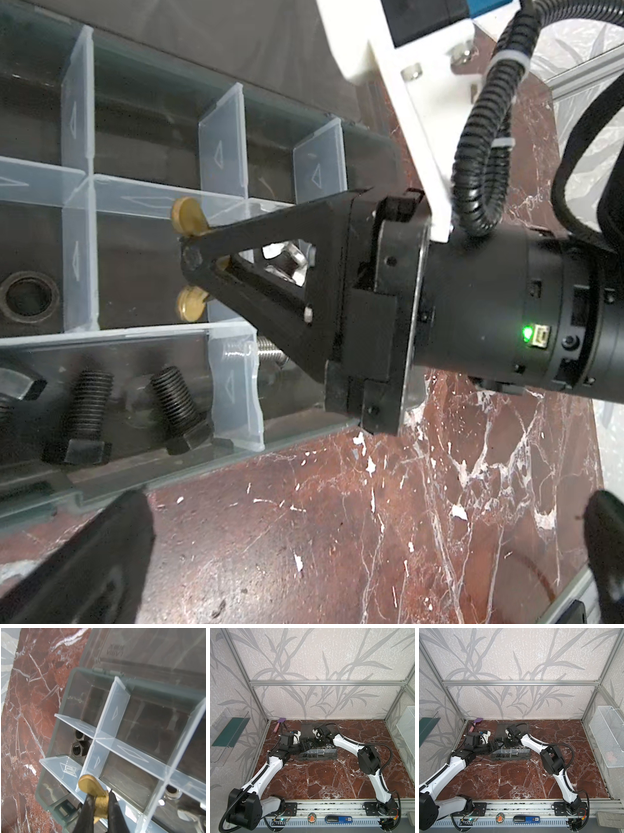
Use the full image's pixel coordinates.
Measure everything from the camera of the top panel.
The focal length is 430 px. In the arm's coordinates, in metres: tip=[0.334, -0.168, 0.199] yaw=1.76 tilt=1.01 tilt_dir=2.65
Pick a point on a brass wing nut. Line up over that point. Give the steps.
Brass wing nut: pixel (191, 305)
Where the gripper would land: (113, 450)
Offset right in the picture ≈ 0.007 m
Offset up in the picture ≈ 0.062 m
Picture right, in the arm's axes = (cos(yaw), sin(yaw)) = (cos(1.76), sin(1.76)) = (-0.188, 0.982)
Picture up, in the arm's axes = (-sin(yaw), cos(yaw)) = (-0.982, -0.188)
Move = offset right × picture right + offset up × picture up = 0.007 × (-0.188, 0.982) + 0.062 × (-0.982, -0.188) = (-0.062, -0.005) m
Target = tip + move = (0.334, -0.168) + (-0.062, -0.005) = (0.272, -0.173) m
Distance to move = √((-0.062)² + (-0.005)²) = 0.062 m
Lined up to begin with (within 0.02 m)? 0.062 ≥ 0.02, so no
